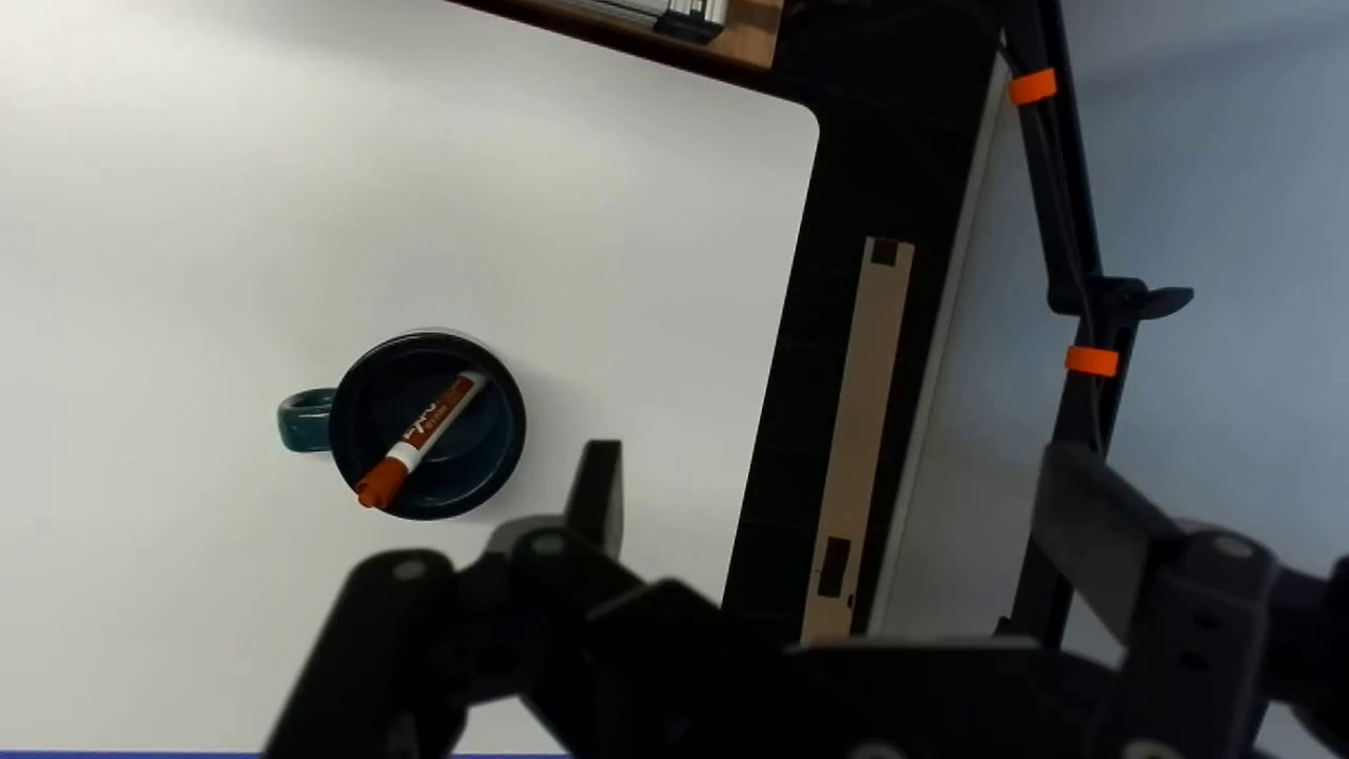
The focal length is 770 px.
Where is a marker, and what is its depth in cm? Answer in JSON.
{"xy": [382, 483], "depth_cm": 40.7}
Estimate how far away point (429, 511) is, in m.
0.431
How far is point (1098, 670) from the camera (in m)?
0.091
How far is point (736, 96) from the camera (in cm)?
53.2
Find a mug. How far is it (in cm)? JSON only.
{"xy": [349, 420], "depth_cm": 41.2}
